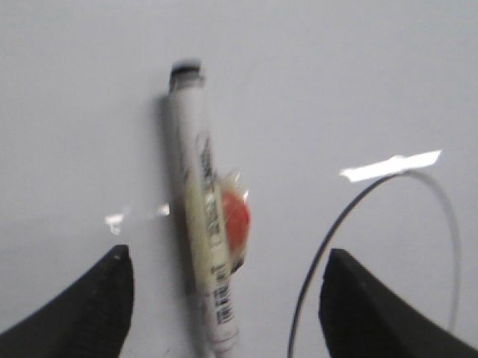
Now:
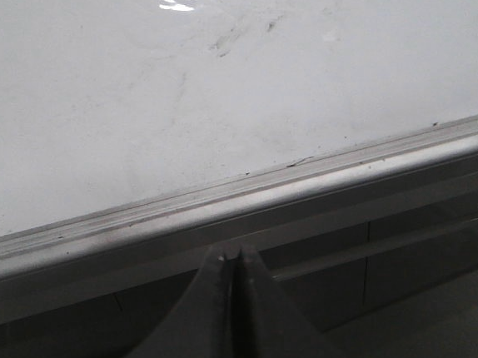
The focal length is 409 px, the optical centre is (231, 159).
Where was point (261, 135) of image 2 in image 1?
out of view
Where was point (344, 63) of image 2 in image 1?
out of view
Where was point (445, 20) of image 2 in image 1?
out of view
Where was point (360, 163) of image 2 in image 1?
out of view
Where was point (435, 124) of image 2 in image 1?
out of view
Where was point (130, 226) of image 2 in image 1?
out of view
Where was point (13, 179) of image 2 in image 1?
out of view
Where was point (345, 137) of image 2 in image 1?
out of view
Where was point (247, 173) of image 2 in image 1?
out of view
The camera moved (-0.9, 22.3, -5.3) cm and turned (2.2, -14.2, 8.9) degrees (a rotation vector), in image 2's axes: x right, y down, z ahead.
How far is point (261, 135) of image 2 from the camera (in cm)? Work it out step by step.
In image 1: out of view, so can't triangulate
Depth by eye ≈ 21.0 cm
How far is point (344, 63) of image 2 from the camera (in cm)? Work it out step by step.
In image 1: out of view, so can't triangulate
Depth by eye ≈ 21.9 cm
